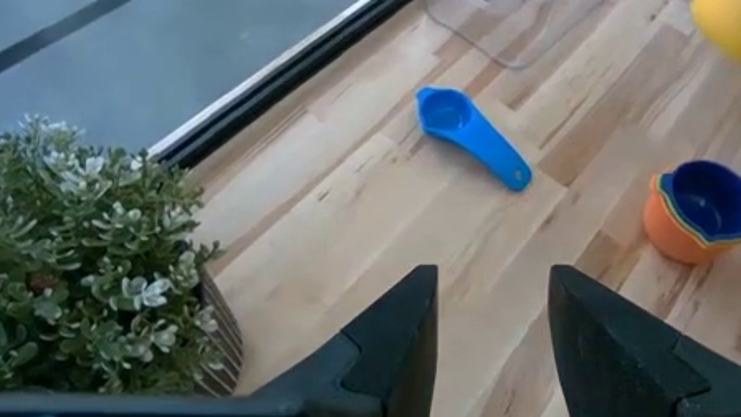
For a narrow frame that holds only half the photo, left or right, which half should go in so the potted plant at 27,202 is included?
(A) right (B) left
-> (B)
Annotating this image, I draw a line starting at the gripper and ending at the potted plant at 27,202. Does it head left or right?
(A) right (B) left
-> (B)
